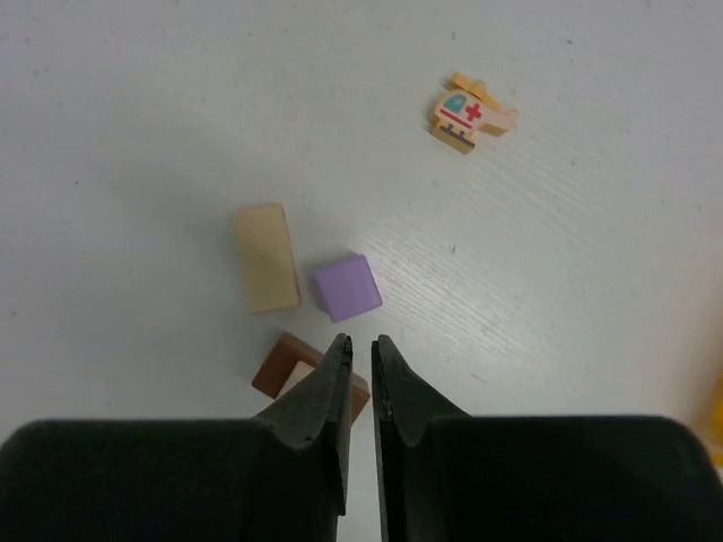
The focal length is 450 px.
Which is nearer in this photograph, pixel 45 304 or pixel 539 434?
pixel 539 434

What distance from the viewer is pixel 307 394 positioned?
93 mm

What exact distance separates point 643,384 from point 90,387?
343 mm

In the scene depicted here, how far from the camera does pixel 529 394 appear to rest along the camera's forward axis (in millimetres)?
279

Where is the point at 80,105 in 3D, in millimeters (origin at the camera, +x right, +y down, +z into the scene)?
(-166, -98, 256)

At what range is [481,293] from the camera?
27.5 centimetres

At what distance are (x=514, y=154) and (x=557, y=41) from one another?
3.00 inches

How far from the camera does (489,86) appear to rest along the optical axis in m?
0.272

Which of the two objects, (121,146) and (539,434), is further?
(121,146)

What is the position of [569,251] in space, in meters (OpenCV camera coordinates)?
(0.128, -0.014, 0.278)

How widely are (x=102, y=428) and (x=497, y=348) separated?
26.5 cm

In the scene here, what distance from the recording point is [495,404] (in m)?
0.278

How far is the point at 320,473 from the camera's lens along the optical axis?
0.223 feet

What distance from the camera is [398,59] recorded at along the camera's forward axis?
0.267m

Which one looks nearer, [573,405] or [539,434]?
[539,434]

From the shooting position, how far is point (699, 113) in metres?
0.283

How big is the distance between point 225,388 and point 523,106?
0.251 metres

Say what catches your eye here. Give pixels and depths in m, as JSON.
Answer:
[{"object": "light tan block", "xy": [267, 256], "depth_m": 0.251}, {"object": "purple block", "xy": [347, 286], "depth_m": 0.240}, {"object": "dark brown block", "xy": [277, 363], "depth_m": 0.239}]
